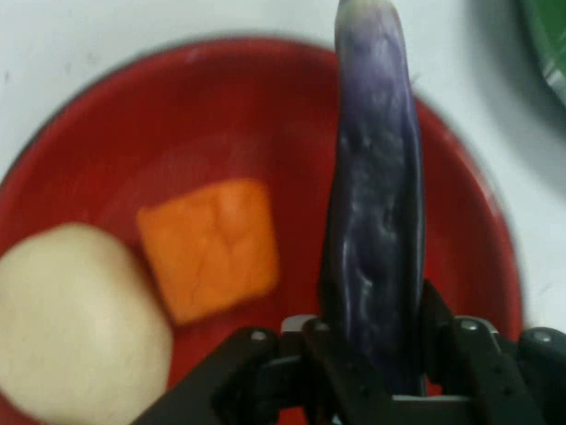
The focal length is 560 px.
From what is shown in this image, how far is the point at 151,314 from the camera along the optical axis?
23.9 cm

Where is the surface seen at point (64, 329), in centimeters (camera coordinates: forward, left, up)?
(22.3, 8.7, -4.6)

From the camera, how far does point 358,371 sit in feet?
0.362

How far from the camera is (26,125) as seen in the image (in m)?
0.293

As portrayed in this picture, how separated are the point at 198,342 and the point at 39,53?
0.174 metres

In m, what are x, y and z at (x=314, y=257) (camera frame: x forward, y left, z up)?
(0.274, -0.016, -0.022)

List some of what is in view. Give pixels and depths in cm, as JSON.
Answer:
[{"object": "green plate", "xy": [552, 34], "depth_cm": 26.5}, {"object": "red plate", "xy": [96, 126], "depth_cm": 26.9}, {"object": "purple eggplant", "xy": [377, 201], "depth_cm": 16.1}, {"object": "orange block", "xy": [210, 246], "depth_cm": 22.7}]

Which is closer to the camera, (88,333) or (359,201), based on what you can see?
(359,201)

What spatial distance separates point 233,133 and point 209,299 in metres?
0.093

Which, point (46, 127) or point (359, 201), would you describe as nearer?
point (359, 201)

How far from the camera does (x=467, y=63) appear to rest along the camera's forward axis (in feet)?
0.921

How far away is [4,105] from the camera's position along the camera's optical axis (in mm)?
295

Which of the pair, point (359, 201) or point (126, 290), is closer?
point (359, 201)

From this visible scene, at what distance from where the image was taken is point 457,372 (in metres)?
0.123

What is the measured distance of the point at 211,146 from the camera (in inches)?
11.13

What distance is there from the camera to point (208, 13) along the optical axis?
293mm

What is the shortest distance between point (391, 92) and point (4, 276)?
169 millimetres

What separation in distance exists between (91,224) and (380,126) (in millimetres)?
178
